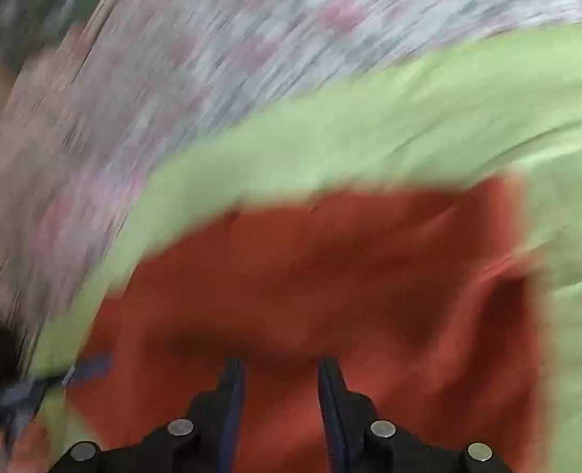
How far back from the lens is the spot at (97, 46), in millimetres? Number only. 526
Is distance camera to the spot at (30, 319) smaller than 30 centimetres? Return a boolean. false
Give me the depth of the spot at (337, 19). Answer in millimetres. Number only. 389
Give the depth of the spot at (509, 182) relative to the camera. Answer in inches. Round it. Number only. 8
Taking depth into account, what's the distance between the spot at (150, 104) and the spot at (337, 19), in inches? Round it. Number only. 16
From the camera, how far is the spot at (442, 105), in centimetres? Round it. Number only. 30
